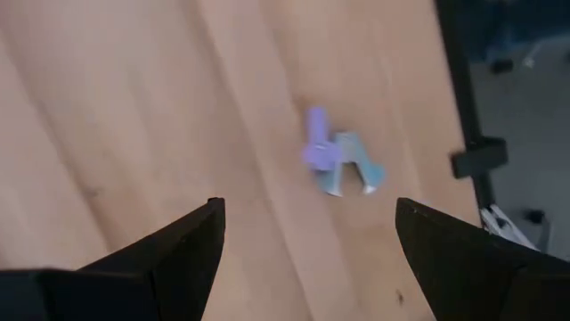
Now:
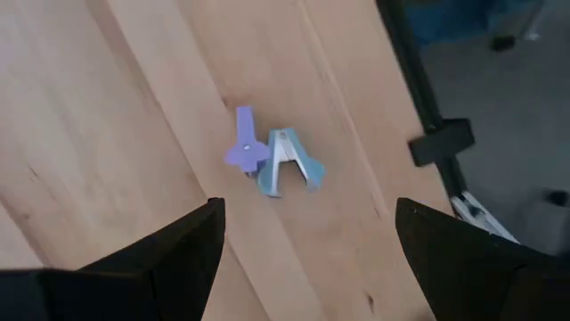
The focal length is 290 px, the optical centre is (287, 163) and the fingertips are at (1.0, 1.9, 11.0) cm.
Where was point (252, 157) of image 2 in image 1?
[327, 157]
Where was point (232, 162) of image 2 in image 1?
[310, 160]
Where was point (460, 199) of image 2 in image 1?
[488, 211]
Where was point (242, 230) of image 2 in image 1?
[297, 224]
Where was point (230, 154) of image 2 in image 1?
[306, 152]
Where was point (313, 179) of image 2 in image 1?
[370, 182]
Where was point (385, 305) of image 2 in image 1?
[412, 304]
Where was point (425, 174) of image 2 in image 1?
[461, 186]
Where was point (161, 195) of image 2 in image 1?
[226, 184]
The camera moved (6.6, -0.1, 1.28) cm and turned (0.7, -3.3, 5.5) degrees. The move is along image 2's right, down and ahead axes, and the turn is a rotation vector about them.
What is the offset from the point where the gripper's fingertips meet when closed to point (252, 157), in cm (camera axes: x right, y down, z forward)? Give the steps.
Match in image 1: (327, 157)
Lens distortion: small
Corrected for the turn = (327, 157) rotated by (-0.7, 3.3, -5.5) degrees = (344, 156)
Shift in x = 344 - 252 = 92 px
Pixels from centre = 344 - 287 = 57 px
Depth = (focal length * move right - pixels from centre * move ahead) / shift = (290 * 6.6 - 57 * 1.28) / 92 = (1914 - 72.96) / 92 = 1841.04 / 92 = 20.0 cm
Right of the camera = (x - centre x) * depth / focal length = (252 - 287) * 20.0 / 290 = -2.4 cm
Down from the camera = (y - centre y) * depth / focal length = (157 - 163) * 20.0 / 290 = -0.4 cm
From the fingertips = (right, down, depth) - fingertips = (-2.4, -0.4, 20.0) - (1.0, 1.9, 11.0) = (-3.4, -2.3, 9.0) cm
Is that point where the fingertips would close? no
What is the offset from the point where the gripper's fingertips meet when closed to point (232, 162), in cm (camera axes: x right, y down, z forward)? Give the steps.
Match in image 1: (310, 160)
Lens distortion: small
Corrected for the turn = (310, 160) rotated by (-0.7, 3.3, -5.5) degrees = (327, 161)
Shift in x = 327 - 232 = 95 px
Pixels from centre = 327 - 287 = 40 px
Depth = (focal length * move right - pixels from centre * move ahead) / shift = (290 * 6.6 - 40 * 1.28) / 95 = (1914 - 51.2) / 95 = 1862.8 / 95 = 19.6 cm
Right of the camera = (x - centre x) * depth / focal length = (232 - 287) * 19.6 / 290 = -3.7 cm
Down from the camera = (y - centre y) * depth / focal length = (162 - 163) * 19.6 / 290 = -0.1 cm
From the fingertips = (right, down, depth) - fingertips = (-3.7, -0.1, 19.6) - (1.0, 1.9, 11.0) = (-4.7, -2.0, 8.6) cm
Is that point where the fingertips would close? no
